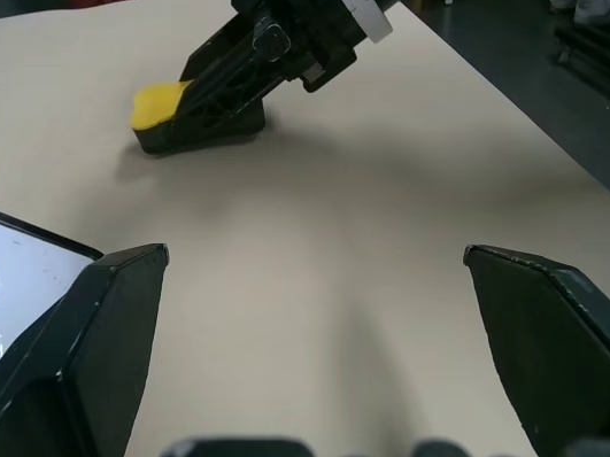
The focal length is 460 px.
<question>Camera-to-point at (128, 427) range?
A: 12.9 centimetres
B: 7.6 centimetres</question>
<answer>B</answer>
<question>Tell me the distance from the camera to the point at (337, 376).
A: 7.1 centimetres
B: 15.5 centimetres</question>
<answer>B</answer>
<question>For this image, determine the depth of the point at (306, 394).
A: 44.7 centimetres
B: 15.2 centimetres
C: 76.7 centimetres
D: 26.0 centimetres</question>
<answer>B</answer>
<question>Estimate the distance between the camera and the point at (163, 180).
A: 24.7 centimetres
B: 34.9 centimetres
C: 49.4 centimetres</question>
<answer>A</answer>
<question>I'm wondering how far the point at (163, 180) is from the point at (363, 407).
A: 16.3 centimetres
B: 4.3 centimetres
C: 8.4 centimetres</question>
<answer>A</answer>
<question>The point at (194, 103) or the point at (363, 407): which one is farther away from the camera?
A: the point at (194, 103)
B: the point at (363, 407)</question>
<answer>A</answer>
